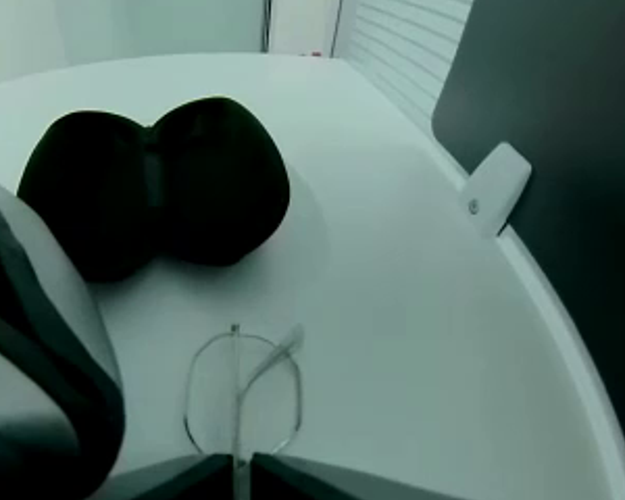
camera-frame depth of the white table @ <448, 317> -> 168mm
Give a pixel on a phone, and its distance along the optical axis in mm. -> This photo doesn't show any phone.
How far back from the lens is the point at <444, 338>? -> 158mm
